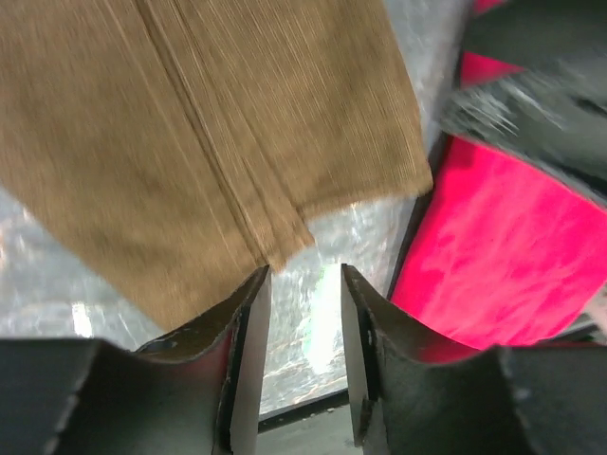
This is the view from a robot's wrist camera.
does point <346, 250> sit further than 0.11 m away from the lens yes
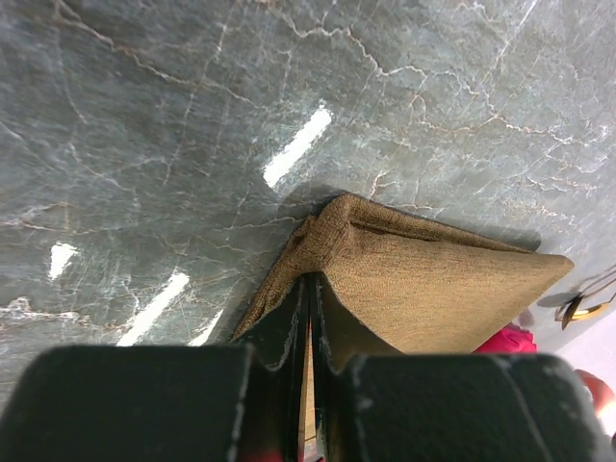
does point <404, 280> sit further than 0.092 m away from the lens yes
